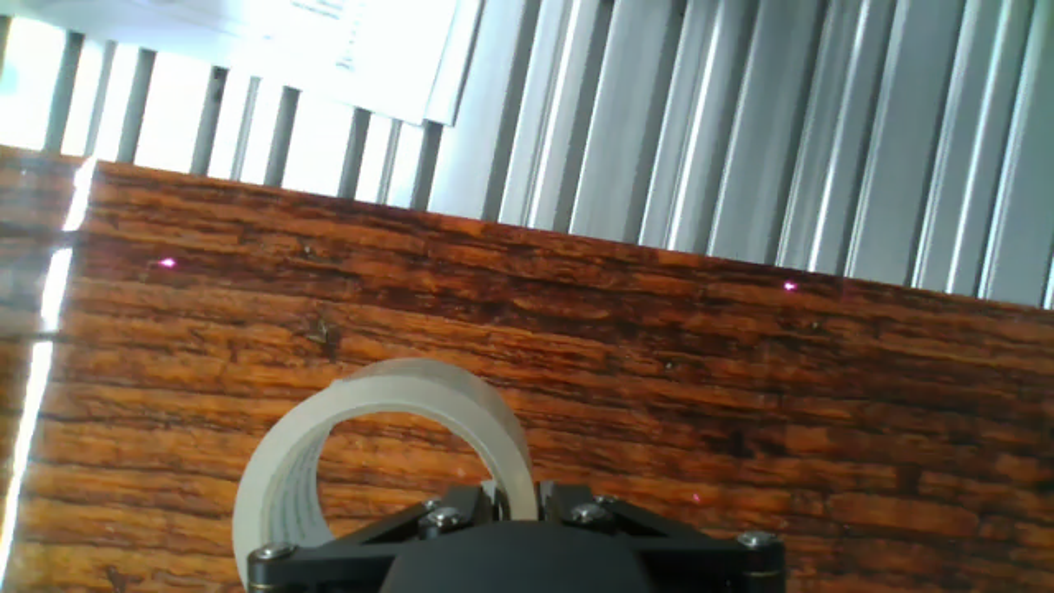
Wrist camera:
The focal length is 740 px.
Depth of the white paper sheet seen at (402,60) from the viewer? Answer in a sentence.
The white paper sheet seen at (402,60) sits about 41.1 cm away.
